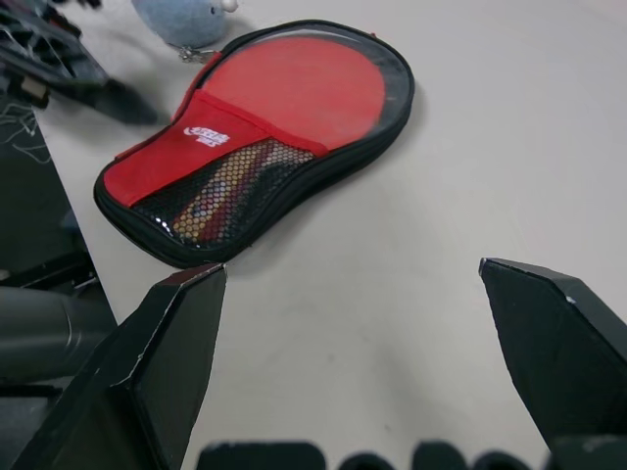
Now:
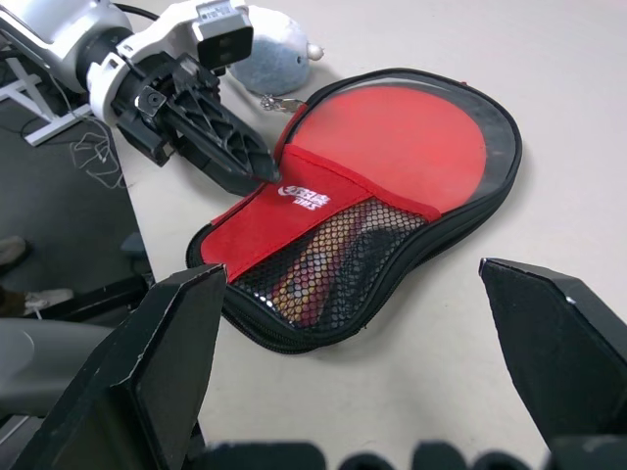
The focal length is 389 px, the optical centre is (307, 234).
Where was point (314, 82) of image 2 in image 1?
[232, 35]
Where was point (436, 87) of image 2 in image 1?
[344, 41]
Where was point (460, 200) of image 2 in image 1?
[352, 138]
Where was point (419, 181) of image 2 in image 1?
[317, 123]
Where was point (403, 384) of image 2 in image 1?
[288, 294]
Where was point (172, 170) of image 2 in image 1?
[84, 116]
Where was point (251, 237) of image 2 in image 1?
[152, 170]
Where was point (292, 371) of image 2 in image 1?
hidden
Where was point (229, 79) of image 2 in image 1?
[146, 31]
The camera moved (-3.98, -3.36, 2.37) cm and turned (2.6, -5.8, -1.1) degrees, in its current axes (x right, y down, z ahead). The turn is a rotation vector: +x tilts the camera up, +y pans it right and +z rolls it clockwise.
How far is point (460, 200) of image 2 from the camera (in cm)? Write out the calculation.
Same point in image 1: (352, 138)
Lens distortion: small
Corrected for the turn = (352, 138) rotated by (-2.6, 5.8, 1.1) degrees = (394, 156)
Disparity in x = 394 − 460 = -66 px
Pixels from centre = 394 − 307 = 87 px
Depth = (focal length × move right − pixels from centre × move ahead) / disparity = (389 × (-3.98) − 87 × 2.37) / (-66) = (-1548.22 − 206.19) / (-66) = -1754.41 / (-66) = 26.6 cm
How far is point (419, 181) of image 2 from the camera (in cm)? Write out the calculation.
Same point in image 1: (317, 123)
Lens distortion: small
Corrected for the turn = (317, 123) rotated by (-2.6, 5.8, 1.1) degrees = (358, 142)
Disparity in x = 358 − 419 = -61 px
Pixels from centre = 358 − 307 = 51 px
Depth = (focal length × move right − pixels from centre × move ahead) / disparity = (389 × (-3.98) − 51 × 2.37) / (-61) = (-1548.22 − 120.87) / (-61) = -1669.09 / (-61) = 27.4 cm
